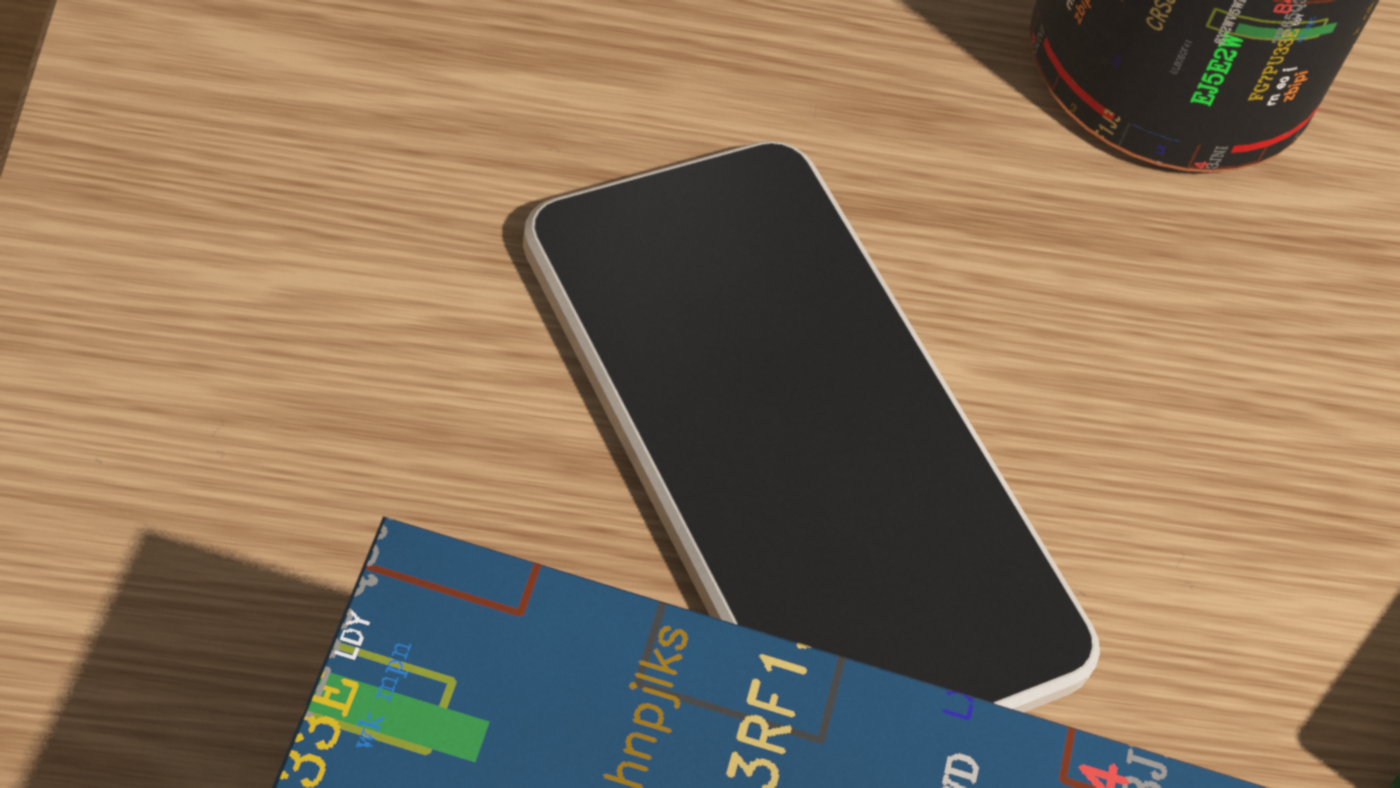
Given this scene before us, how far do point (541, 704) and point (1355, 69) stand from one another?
12.17 inches

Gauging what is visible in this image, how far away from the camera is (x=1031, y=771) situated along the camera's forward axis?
376 mm

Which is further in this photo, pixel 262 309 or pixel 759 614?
pixel 262 309

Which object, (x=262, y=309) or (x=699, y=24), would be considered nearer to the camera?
(x=262, y=309)

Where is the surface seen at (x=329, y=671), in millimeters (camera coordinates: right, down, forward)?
(-61, 46, 367)

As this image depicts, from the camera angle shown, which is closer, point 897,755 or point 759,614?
point 897,755

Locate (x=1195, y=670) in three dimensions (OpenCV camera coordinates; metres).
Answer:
(0.103, 0.058, 0.463)

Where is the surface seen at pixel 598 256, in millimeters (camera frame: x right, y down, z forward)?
(-22, -30, 489)

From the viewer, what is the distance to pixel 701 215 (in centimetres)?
50.0

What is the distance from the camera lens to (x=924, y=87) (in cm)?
54.3

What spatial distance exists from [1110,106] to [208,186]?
0.690ft

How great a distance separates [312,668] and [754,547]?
0.301 ft

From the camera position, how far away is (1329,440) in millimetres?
502

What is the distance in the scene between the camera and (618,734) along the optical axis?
1.208 ft

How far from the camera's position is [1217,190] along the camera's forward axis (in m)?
0.539

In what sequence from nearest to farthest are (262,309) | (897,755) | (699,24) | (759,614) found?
(897,755) → (759,614) → (262,309) → (699,24)

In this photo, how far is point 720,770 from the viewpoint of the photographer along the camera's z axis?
0.367 meters

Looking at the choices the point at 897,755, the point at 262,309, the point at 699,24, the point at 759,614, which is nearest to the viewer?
the point at 897,755

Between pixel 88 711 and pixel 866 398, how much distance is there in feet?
0.566

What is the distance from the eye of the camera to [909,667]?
0.444 meters

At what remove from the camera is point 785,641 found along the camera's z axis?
0.383 meters

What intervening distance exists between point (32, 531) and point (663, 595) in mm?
126

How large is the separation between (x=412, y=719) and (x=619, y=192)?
17.0 cm
